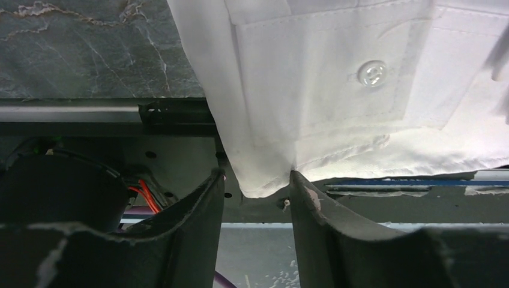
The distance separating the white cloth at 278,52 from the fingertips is 3 in.
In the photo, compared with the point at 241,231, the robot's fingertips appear higher.
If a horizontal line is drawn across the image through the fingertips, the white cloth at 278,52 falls above it.
